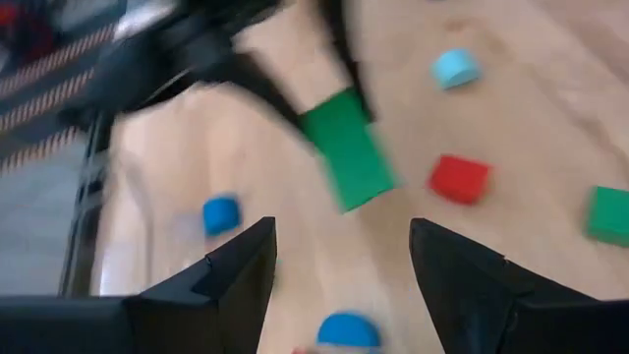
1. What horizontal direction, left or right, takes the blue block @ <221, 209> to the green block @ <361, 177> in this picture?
Right.
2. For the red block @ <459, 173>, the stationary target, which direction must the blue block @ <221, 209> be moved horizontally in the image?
Right.
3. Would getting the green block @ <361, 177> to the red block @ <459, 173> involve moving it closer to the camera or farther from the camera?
Farther.
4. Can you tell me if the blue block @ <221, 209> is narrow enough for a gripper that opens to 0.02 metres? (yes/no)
No.
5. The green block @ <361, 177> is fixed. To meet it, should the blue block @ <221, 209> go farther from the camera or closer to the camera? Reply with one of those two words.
Closer.
